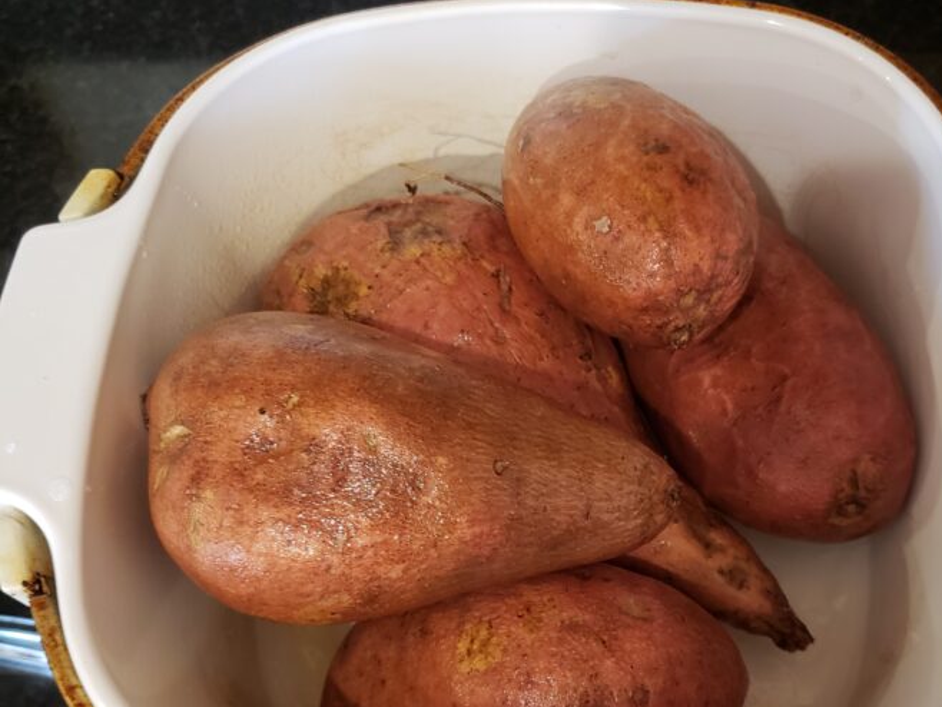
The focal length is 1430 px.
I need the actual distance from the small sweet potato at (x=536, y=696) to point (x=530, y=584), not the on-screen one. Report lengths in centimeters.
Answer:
3.1
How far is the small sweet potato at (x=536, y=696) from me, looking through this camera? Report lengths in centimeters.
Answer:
33.8
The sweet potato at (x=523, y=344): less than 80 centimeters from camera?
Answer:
yes
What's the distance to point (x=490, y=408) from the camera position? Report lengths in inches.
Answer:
13.7
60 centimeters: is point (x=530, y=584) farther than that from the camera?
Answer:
no
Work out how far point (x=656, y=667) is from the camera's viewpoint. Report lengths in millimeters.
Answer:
347
